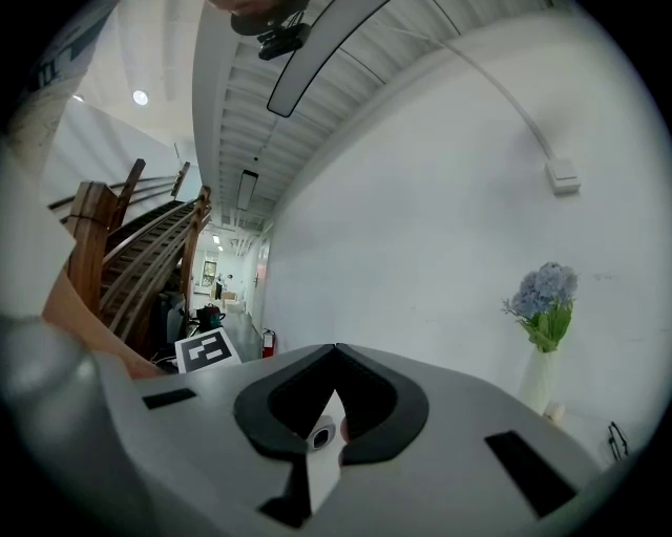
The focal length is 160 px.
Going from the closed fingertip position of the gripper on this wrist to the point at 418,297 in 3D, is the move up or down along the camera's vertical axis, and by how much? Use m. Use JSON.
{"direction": "down", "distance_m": 0.053}

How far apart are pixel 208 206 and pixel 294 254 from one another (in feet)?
7.71

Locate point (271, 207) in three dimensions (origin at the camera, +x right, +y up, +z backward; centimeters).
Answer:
(-133.1, 122.6, -300.1)

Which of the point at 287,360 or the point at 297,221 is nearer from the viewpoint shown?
the point at 287,360

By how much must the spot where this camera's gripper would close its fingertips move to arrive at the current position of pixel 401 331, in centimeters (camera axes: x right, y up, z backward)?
(24.7, -18.7, -43.0)

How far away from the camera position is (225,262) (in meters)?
3.69

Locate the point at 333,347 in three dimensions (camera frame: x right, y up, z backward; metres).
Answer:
(-0.002, -0.055, -0.100)

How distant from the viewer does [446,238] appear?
455 millimetres

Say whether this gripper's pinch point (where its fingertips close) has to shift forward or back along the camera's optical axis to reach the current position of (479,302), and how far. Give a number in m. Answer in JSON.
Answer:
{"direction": "forward", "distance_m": 0.243}

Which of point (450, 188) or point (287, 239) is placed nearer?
point (450, 188)

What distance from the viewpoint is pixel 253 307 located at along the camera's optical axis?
10.364 feet

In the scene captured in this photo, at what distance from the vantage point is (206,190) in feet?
6.51

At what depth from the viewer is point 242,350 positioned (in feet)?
6.24

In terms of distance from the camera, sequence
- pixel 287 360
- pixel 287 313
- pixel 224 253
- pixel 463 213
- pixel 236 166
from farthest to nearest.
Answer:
1. pixel 224 253
2. pixel 236 166
3. pixel 287 313
4. pixel 463 213
5. pixel 287 360

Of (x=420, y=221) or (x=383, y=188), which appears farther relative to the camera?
(x=383, y=188)

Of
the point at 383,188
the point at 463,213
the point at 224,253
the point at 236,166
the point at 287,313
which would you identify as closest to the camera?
the point at 463,213

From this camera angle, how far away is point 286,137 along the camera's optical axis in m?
1.41

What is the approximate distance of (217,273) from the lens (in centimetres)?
359.9

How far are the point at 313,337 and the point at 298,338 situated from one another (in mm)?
247

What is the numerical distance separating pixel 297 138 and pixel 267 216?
2030 mm

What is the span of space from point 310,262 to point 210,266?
151.28 inches

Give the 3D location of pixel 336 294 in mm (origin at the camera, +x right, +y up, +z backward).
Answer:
(0, -156, -895)

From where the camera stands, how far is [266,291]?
237.4cm

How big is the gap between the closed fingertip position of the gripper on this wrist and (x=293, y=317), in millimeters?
1357

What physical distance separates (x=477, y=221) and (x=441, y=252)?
0.486 feet

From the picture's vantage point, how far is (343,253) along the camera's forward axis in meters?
0.90

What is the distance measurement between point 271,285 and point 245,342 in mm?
1101
